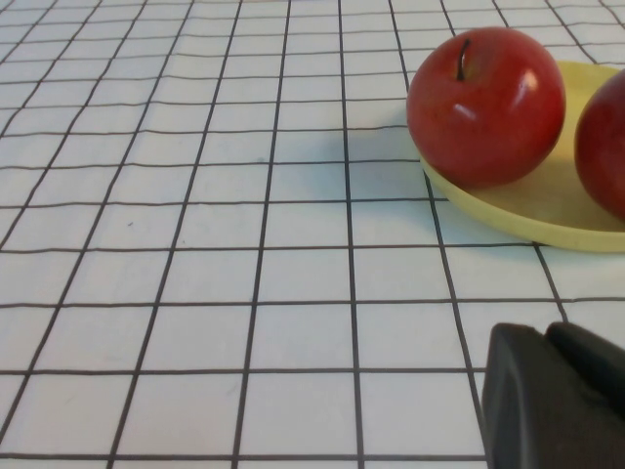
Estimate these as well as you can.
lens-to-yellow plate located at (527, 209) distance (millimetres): 324
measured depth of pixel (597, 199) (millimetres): 304
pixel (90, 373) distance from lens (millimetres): 267
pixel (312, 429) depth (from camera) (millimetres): 239
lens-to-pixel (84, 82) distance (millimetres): 477
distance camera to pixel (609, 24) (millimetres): 489
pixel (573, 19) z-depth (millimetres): 504
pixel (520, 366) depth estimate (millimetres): 92
